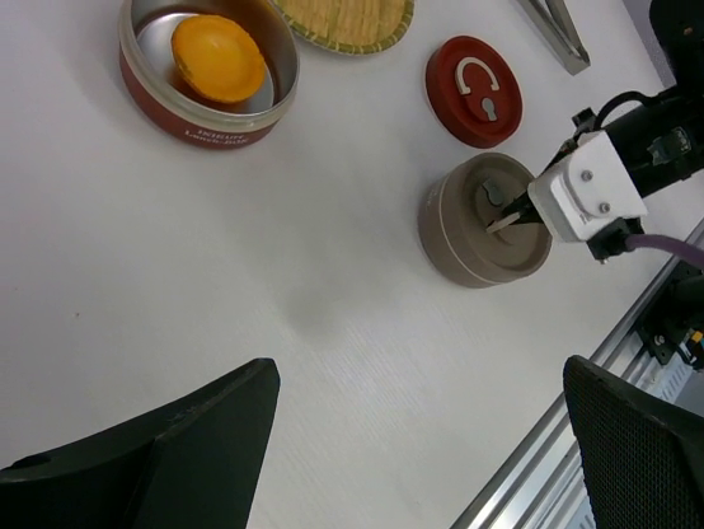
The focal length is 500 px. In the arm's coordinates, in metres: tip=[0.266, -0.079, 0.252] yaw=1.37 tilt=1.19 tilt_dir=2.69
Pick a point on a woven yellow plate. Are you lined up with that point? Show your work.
Woven yellow plate: pixel (346, 26)
Where the gripper would land, going straight down: (243, 404)
Offset right in the picture ~ 0.057 m
Offset up in the picture ~ 0.330 m
Picture right, in the arm's axes = (cos(yaw), sin(yaw)) = (cos(1.37), sin(1.37)) = (0.199, 0.980)
Picture up, in the arm's axes = (-sin(yaw), cos(yaw)) = (-0.980, 0.199)
Move = offset right * picture right + offset up * picture up = 0.057 * (0.199, 0.980) + 0.330 * (-0.980, 0.199) = (-0.312, 0.122) m
Goal = tip + move = (0.266, -0.079) + (-0.312, 0.122) = (-0.046, 0.043) m
Length of the move = sqrt((-0.312)**2 + 0.122**2) = 0.335 m
Lined up (within 0.02 m)? 0.335 >= 0.02, so no
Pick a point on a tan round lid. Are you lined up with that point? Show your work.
Tan round lid: pixel (475, 260)
Where the gripper would land, going straight down: (243, 404)
Offset right in the picture ~ 0.172 m
Offset up in the picture ~ 0.123 m
Picture right, in the arm's axes = (cos(yaw), sin(yaw)) = (cos(1.37), sin(1.37)) = (0.199, 0.980)
Picture up, in the arm's axes = (-sin(yaw), cos(yaw)) = (-0.980, 0.199)
Move = offset right * picture right + offset up * picture up = 0.172 * (0.199, 0.980) + 0.123 * (-0.980, 0.199) = (-0.086, 0.193) m
Goal = tip + move = (0.266, -0.079) + (-0.086, 0.193) = (0.180, 0.114) m
Length of the move = sqrt((-0.086)**2 + 0.193**2) = 0.211 m
Lined up (within 0.02 m)? 0.211 >= 0.02, so no
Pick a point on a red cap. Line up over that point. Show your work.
Red cap: pixel (475, 98)
Where the gripper would land, going straight down: (243, 404)
Offset right in the picture ~ 0.203 m
Offset up in the picture ~ 0.312 m
Picture right, in the arm's axes = (cos(yaw), sin(yaw)) = (cos(1.37), sin(1.37)) = (0.199, 0.980)
Picture up, in the arm's axes = (-sin(yaw), cos(yaw)) = (-0.980, 0.199)
Move = offset right * picture right + offset up * picture up = 0.203 * (0.199, 0.980) + 0.312 * (-0.980, 0.199) = (-0.265, 0.261) m
Goal = tip + move = (0.266, -0.079) + (-0.265, 0.261) = (0.001, 0.182) m
Length of the move = sqrt((-0.265)**2 + 0.261**2) = 0.372 m
Lined up before moving (within 0.02 m)? 0.372 >= 0.02, so no
